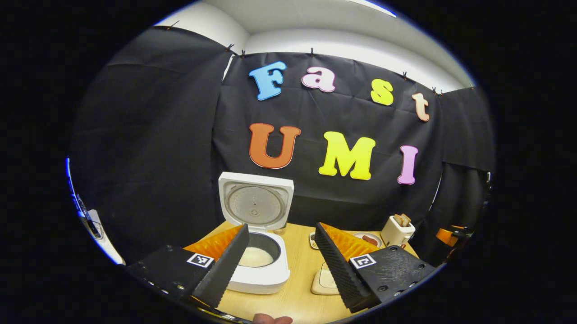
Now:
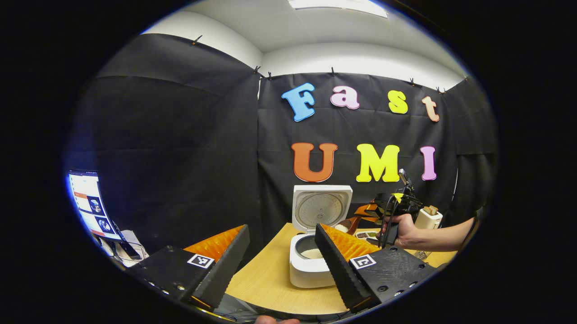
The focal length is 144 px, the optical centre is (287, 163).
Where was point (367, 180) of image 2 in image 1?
[332, 173]
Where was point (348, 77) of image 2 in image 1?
[328, 59]
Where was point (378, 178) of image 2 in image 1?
[345, 173]
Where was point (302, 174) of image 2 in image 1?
[258, 158]
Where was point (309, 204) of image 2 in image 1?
[240, 197]
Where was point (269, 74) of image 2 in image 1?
[243, 52]
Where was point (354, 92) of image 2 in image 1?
[331, 74]
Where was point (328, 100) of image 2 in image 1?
[300, 80]
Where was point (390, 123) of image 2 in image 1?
[369, 114]
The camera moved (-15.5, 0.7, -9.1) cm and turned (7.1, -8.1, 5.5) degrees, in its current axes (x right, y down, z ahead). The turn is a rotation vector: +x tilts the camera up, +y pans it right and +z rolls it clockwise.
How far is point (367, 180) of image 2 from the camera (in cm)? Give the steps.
Match in image 1: (332, 173)
Lens distortion: too large to triangulate
Depth by eye ≈ 85.7 cm
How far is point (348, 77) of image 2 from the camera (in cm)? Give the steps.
Match in image 1: (328, 59)
Lens distortion: too large to triangulate
Depth by eye ≈ 84.3 cm
